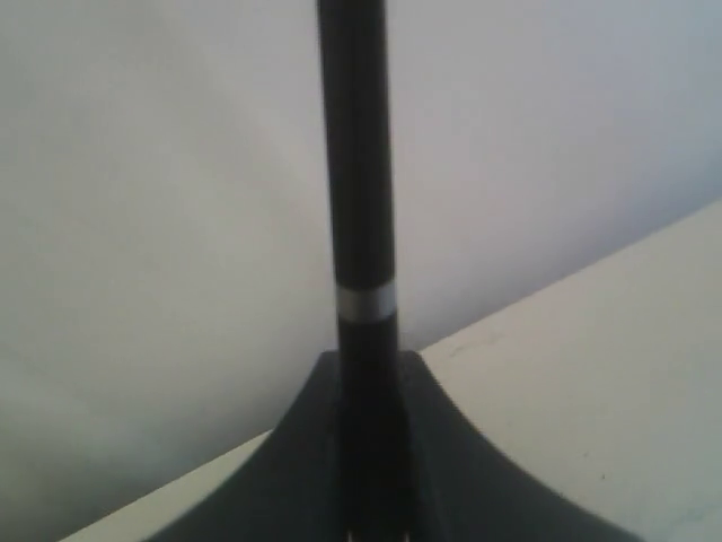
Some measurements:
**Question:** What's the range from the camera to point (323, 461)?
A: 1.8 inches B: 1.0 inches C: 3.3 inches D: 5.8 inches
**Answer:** C

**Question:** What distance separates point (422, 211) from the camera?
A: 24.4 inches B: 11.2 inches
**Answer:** A

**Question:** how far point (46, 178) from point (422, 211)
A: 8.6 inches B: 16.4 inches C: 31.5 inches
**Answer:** B

